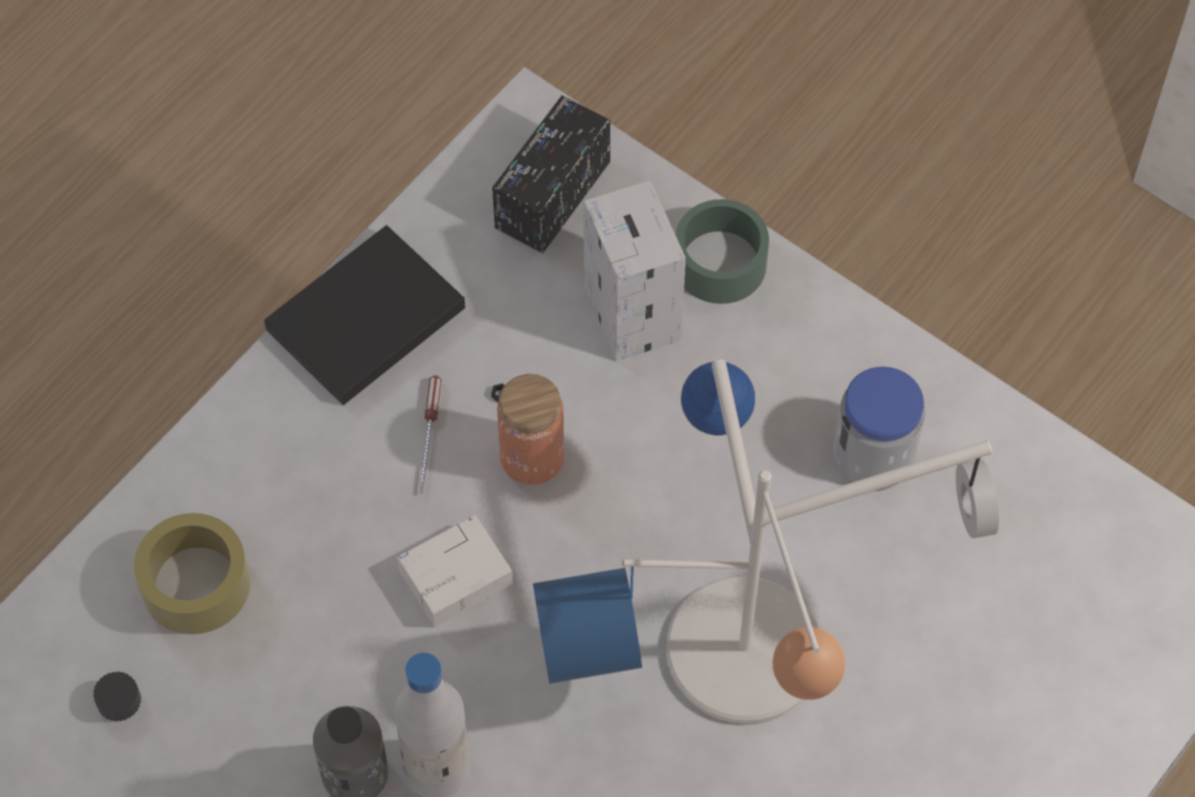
quick check: the jar @ 530,429 or the ball @ 808,665 closer to cam?
Options: the ball | the jar
the ball
What margin of depth does the spot at pixel 737,217 have over the spot at pixel 826,692?
Options: 1.64 metres | 1.00 metres | 0.37 metres | 0.61 metres
0.61 metres
What's the as-the-crow-flies distance from the box @ 552,174 to the spot at pixel 1041,239?
Options: 1.17 metres | 1.87 metres
1.17 metres
